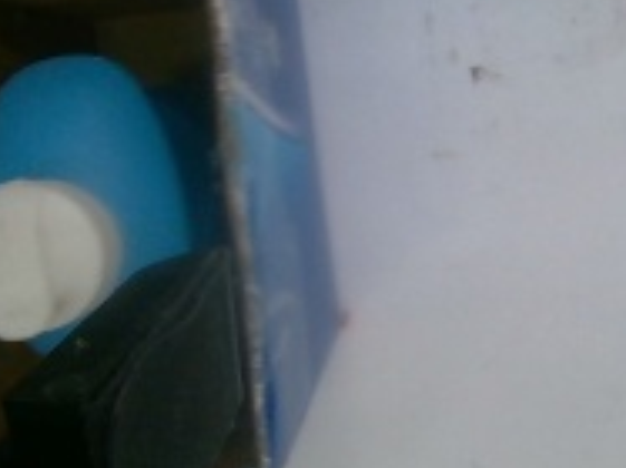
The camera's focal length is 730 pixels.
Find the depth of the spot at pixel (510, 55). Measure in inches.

It's about 13.1 in away.

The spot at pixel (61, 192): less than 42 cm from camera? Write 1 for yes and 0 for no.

1

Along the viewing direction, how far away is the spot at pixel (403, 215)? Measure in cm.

The camera is 35.0 cm from the spot at pixel (403, 215).

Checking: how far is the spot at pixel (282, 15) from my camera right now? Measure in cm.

The spot at pixel (282, 15) sits about 28.9 cm away.

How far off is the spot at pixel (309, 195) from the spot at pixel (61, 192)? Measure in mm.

Best guess: 153 mm.

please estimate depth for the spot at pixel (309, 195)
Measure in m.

The spot at pixel (309, 195) sits about 0.313 m away.

